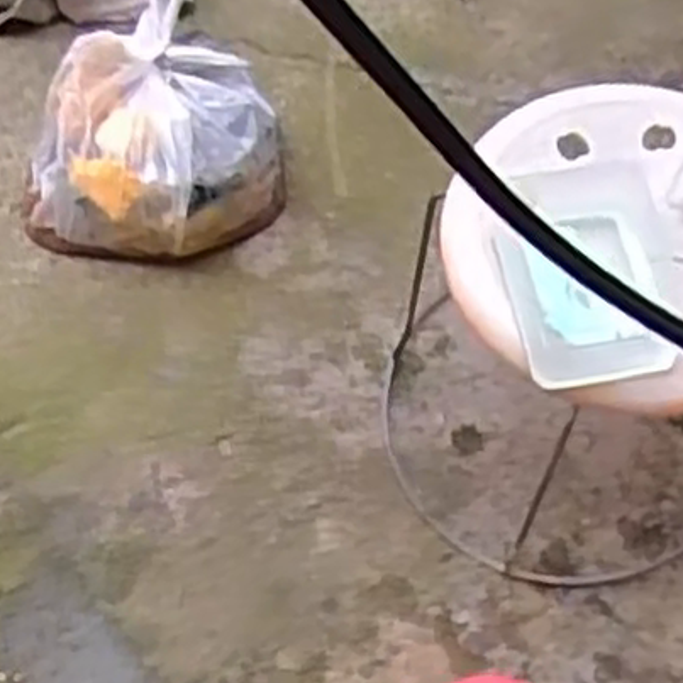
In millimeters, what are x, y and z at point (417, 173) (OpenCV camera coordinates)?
(82, -177, 1321)

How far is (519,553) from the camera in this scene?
1.062 meters

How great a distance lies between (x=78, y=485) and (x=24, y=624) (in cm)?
14.3

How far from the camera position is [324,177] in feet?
4.325

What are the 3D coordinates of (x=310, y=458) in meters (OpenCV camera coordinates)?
(-0.029, 0.112, 1.129)

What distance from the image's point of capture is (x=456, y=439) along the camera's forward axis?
1.144 metres

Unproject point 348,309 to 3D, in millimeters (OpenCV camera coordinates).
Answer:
(7, -30, 1209)

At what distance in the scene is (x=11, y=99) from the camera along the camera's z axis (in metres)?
1.329

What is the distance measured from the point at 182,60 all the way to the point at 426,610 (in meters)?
0.612

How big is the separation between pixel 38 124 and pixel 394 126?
38.3 cm

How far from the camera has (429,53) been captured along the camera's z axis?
55.54 inches

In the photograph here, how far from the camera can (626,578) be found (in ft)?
3.456

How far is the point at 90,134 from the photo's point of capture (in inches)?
46.00

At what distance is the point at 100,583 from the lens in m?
1.063

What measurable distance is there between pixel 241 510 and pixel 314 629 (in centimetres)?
13.7

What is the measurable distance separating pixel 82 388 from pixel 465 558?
40.9 cm

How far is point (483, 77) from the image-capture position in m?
1.379
